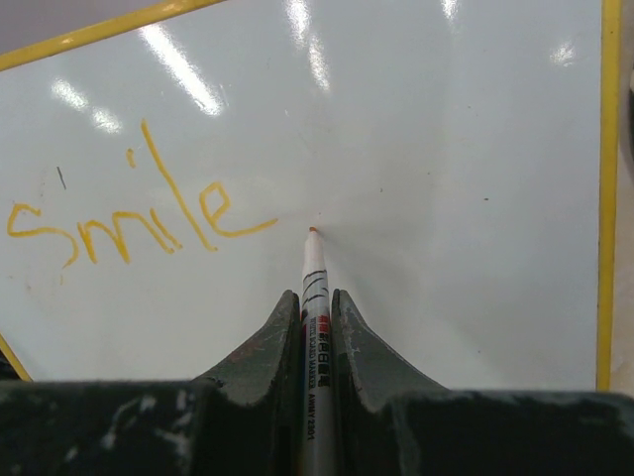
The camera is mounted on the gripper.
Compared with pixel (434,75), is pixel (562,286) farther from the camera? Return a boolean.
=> True
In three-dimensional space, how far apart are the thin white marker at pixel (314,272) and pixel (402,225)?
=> 2.4 inches.
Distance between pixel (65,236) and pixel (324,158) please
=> 5.8 inches.
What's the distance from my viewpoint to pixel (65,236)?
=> 9.0 inches.
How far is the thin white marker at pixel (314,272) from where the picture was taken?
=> 5.9 inches.
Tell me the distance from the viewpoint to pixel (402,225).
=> 7.6 inches.
